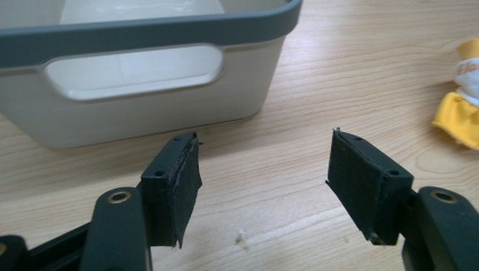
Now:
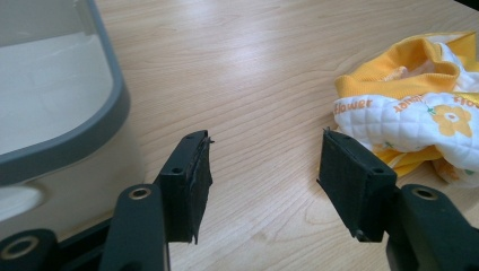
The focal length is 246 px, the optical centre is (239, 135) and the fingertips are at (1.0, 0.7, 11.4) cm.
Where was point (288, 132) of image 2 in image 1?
[395, 92]
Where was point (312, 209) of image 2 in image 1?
[422, 159]
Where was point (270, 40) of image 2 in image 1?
[370, 14]
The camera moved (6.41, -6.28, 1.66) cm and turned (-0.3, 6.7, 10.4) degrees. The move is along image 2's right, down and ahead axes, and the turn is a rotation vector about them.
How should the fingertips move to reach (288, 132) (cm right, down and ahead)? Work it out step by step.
Match in image 1: (395, 92)
Lens distortion: small
Without the rotation = (395, 92) rotated by (0.3, -6.7, -10.4) degrees = (348, 70)
Disparity in y = 70 − 132 = -62 px
Pixels from centre = 70 − 135 = -65 px
Depth = (focal length × move down − pixels from centre × move ahead) ÷ disparity = (246 × (-6.28) − (-65) × 1.66) ÷ (-62) = (-1544.88 − (-107.9)) ÷ (-62) = -1436.98 ÷ (-62) = 23.2 cm
Right of the camera = (x − centre x) × depth ÷ focal length = (288 − 239) × 23.2 ÷ 246 = 4.6 cm
Down from the camera = (y − centre y) × depth ÷ focal length = (132 − 135) × 23.2 ÷ 246 = -0.3 cm
From the fingertips = (right, down, depth) − fingertips = (4.6, -0.3, 23.2) − (1.0, 0.7, 11.4) = (3.6, -1.0, 11.8) cm
Between the fingers? no
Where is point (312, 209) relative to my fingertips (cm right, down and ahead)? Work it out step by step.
Match in image 1: (422, 159)
Lens distortion: small
Without the rotation = (422, 159) rotated by (0.3, -6.7, -10.4) degrees = (382, 128)
Disparity in y = 128 − 209 = -81 px
Pixels from centre = 128 − 135 = -7 px
Depth = (focal length × move down − pixels from centre × move ahead) ÷ disparity = (246 × (-6.28) − (-7) × 1.66) ÷ (-81) = (-1544.88 − (-11.62)) ÷ (-81) = -1533.26 ÷ (-81) = 18.9 cm
Right of the camera = (x − centre x) × depth ÷ focal length = (312 − 239) × 18.9 ÷ 246 = 5.6 cm
Down from the camera = (y − centre y) × depth ÷ focal length = (209 − 135) × 18.9 ÷ 246 = 5.7 cm
From the fingertips = (right, down, depth) − fingertips = (5.6, 5.7, 18.9) − (1.0, 0.7, 11.4) = (4.6, 5.0, 7.5) cm
Between the fingers? no
